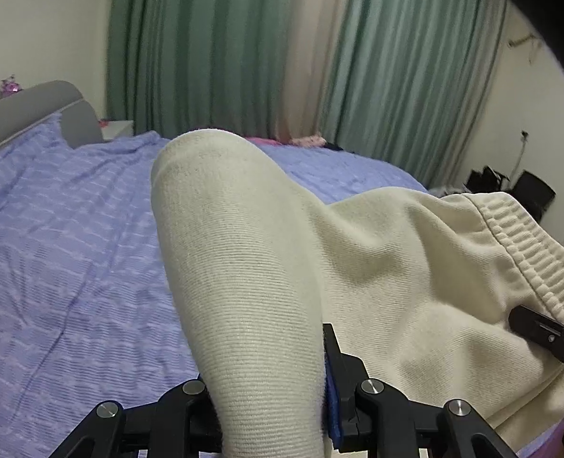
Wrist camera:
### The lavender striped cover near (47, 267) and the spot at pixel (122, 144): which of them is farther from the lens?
the spot at pixel (122, 144)

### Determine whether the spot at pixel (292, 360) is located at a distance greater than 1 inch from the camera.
yes

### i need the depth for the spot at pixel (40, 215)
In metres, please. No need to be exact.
0.59 metres

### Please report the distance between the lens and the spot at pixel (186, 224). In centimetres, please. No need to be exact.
10 centimetres

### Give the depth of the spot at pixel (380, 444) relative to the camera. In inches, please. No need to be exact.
2 inches

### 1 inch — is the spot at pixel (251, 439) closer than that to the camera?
no

